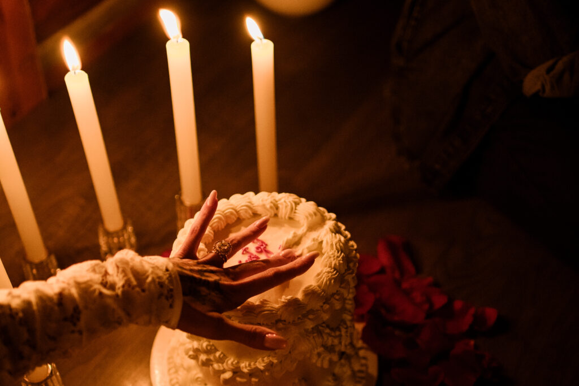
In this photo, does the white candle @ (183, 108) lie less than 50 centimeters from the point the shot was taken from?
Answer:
no
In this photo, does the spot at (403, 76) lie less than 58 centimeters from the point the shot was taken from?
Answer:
no
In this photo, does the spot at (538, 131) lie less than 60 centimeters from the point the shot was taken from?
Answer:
no
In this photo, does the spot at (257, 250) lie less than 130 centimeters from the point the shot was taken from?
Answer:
yes
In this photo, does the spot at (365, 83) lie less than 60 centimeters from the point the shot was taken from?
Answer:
no
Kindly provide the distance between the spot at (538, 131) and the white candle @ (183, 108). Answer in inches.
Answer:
roughly 17.0 inches
